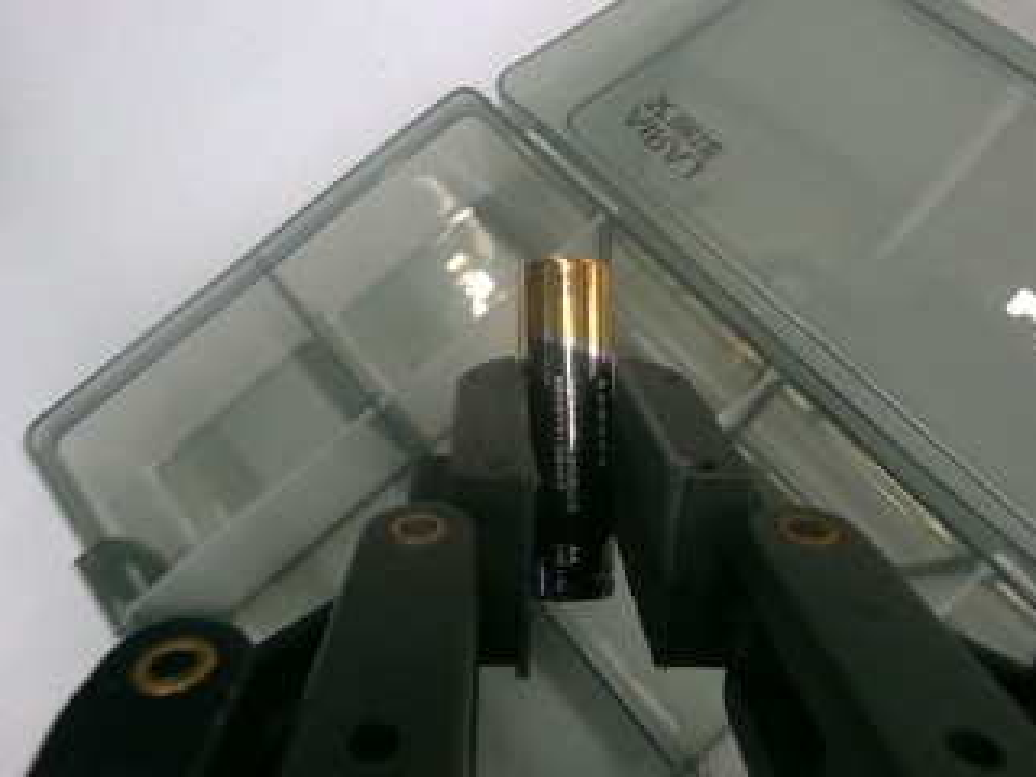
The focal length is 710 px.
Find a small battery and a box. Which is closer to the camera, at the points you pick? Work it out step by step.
Small battery: at (564, 283), depth ≈ 9.9 cm
Box: at (853, 186), depth ≈ 18.8 cm
Comparison: 9.9 < 18.8
Answer: small battery
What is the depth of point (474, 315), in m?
0.19
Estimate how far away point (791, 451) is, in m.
0.17
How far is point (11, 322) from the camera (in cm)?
21.2
